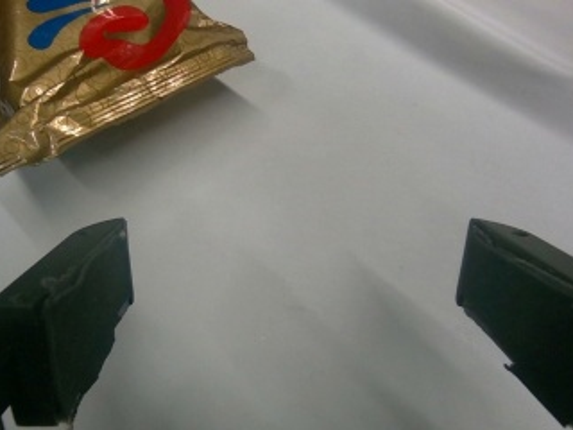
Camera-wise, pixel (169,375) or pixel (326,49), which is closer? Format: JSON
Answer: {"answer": "pixel (169,375)"}
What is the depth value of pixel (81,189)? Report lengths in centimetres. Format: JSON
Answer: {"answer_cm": 14.4}
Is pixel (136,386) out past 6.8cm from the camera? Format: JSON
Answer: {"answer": true}
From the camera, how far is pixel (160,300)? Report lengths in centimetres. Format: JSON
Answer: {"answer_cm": 12.7}
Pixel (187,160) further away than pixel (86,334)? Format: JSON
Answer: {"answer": true}
